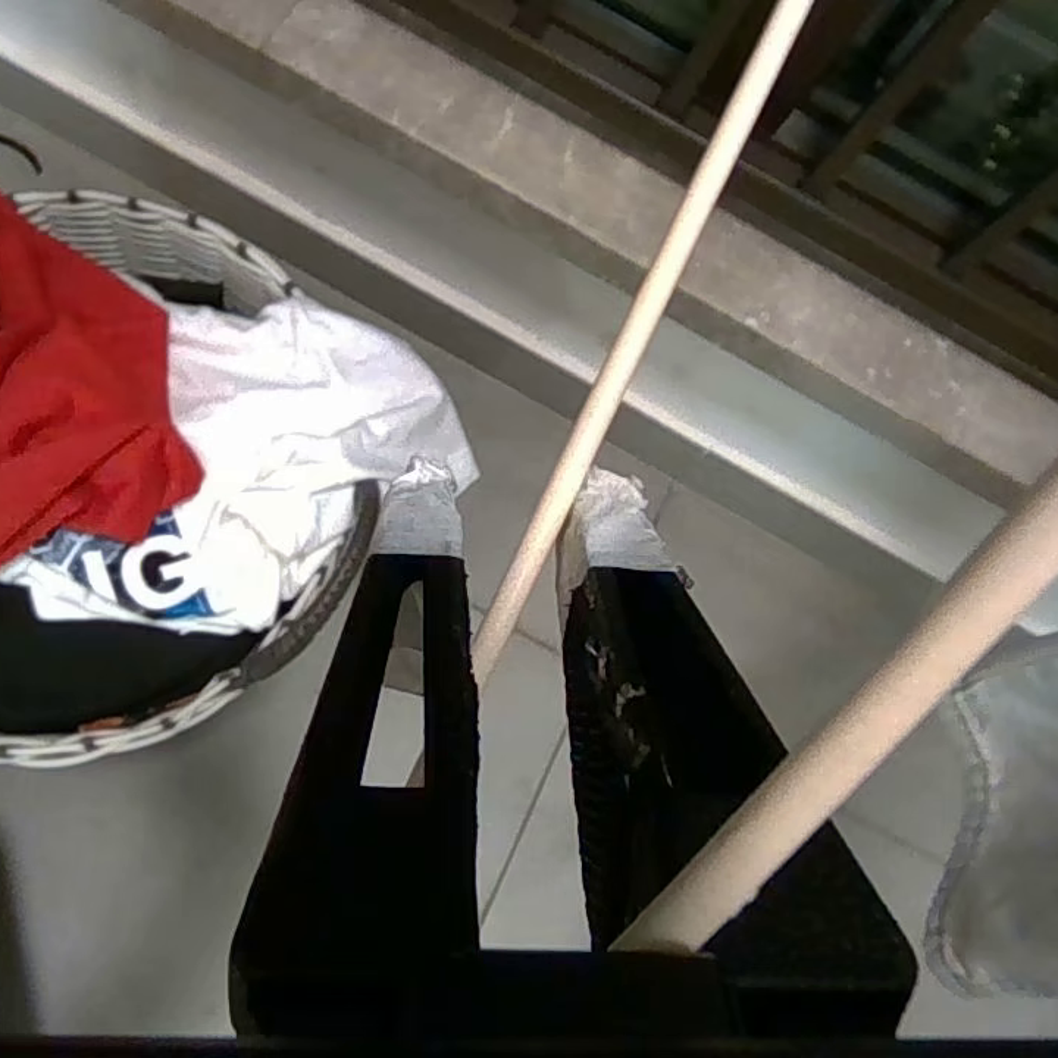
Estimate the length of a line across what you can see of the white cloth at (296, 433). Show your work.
Actual size ≈ 21.9 cm
Edge pixels: (170, 626), (367, 325)
Size in pixels = sqrt((367 - 170)^2 + (626 - 325)^2) = 360 px
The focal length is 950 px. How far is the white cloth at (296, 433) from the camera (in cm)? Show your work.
Distance = focal length * actual size / size in pixels = 950 * 21.9 / 360 = 57.8 cm
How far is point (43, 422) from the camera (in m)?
0.515
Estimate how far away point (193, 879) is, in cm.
80.2
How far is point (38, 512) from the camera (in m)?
0.509
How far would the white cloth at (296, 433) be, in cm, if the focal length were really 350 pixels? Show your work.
Distance = focal length * actual size / size in pixels = 350 * 21.9 / 360 = 21.3 cm
